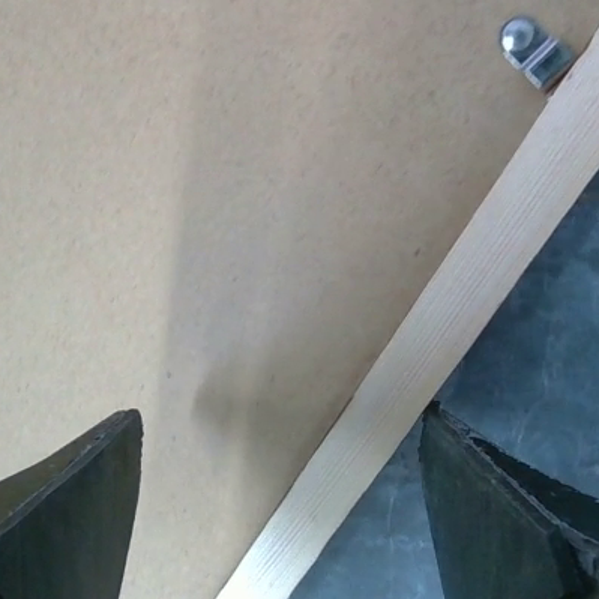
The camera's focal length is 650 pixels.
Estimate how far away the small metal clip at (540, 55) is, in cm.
13.2
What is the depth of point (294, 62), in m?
0.147
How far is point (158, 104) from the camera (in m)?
0.159
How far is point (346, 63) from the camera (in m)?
0.144
